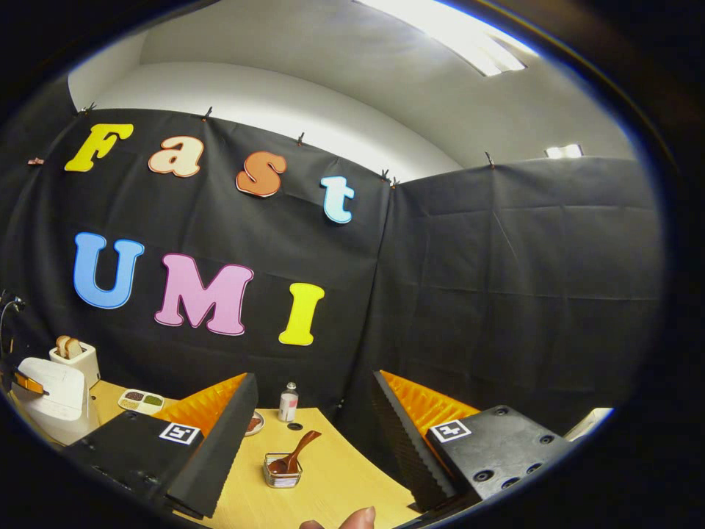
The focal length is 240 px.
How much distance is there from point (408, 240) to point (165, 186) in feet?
3.757

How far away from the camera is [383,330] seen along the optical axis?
3.494ft

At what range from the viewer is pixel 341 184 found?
3.811ft

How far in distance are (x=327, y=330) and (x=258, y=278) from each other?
412 mm

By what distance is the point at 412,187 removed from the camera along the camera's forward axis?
1.227m

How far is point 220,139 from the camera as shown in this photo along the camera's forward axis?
32.79 inches

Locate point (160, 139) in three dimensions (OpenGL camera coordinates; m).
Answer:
(-0.827, 0.666, -0.645)

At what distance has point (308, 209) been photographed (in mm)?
1047

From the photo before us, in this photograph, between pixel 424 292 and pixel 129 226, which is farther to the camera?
pixel 424 292

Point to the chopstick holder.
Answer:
(282, 473)

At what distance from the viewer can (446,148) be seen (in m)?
2.183

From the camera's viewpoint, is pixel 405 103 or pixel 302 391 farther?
pixel 405 103

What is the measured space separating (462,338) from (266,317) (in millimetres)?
782

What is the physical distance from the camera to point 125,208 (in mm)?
565

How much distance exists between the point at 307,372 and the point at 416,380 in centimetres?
49.1

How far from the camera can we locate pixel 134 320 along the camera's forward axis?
568mm

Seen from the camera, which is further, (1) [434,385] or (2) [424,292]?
(2) [424,292]

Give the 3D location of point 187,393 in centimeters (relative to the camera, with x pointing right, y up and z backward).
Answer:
(-64.2, -60.5, -64.1)
